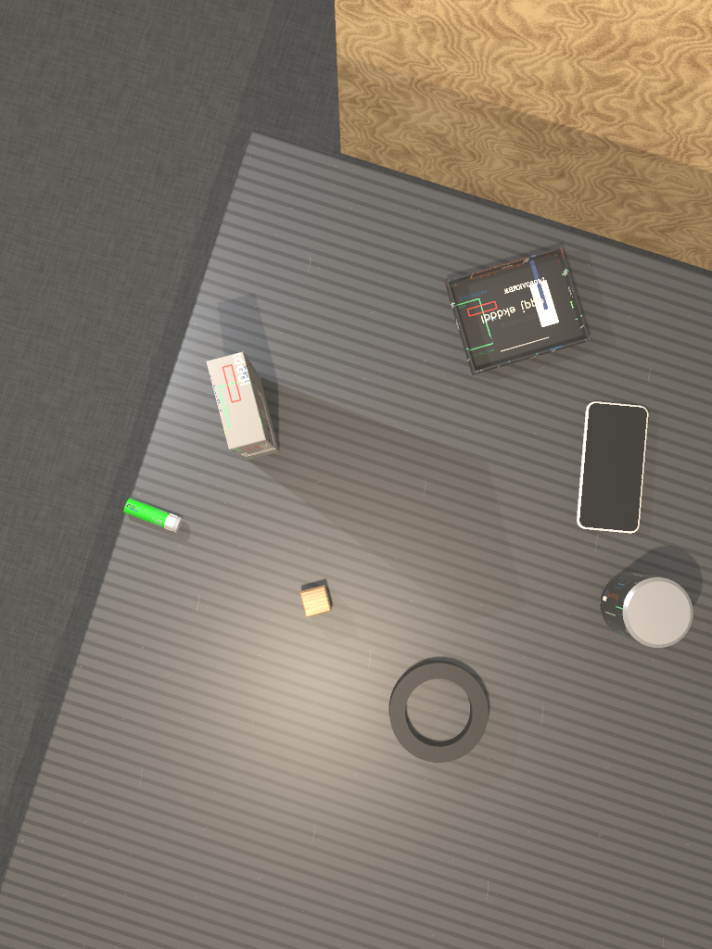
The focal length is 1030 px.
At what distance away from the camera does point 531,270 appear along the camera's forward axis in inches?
47.37

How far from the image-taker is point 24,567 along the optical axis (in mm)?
2130

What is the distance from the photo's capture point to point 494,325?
120.0 centimetres

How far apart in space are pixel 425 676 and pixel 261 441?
0.34 m

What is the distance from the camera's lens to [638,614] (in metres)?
1.08

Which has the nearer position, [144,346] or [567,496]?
[567,496]

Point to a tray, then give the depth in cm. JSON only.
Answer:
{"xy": [516, 310], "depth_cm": 120.1}

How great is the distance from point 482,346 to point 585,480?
0.643 ft

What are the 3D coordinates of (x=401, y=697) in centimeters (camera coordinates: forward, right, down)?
(116.1, 5.2, 25.1)

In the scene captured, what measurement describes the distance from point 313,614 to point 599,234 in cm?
132.0

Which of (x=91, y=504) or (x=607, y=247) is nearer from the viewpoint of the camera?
(x=607, y=247)

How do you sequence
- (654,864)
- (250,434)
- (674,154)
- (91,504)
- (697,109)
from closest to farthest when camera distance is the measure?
1. (250,434)
2. (654,864)
3. (697,109)
4. (674,154)
5. (91,504)

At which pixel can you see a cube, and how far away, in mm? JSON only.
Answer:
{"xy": [315, 601], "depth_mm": 1160}

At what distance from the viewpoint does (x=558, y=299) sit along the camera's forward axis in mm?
1202

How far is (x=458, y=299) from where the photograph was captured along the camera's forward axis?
120.2cm

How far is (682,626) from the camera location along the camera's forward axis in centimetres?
107.9

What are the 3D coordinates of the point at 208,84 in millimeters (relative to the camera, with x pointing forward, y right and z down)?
(2174, -312, -823)

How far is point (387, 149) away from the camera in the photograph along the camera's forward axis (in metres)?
2.06

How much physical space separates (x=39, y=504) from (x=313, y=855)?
1195mm
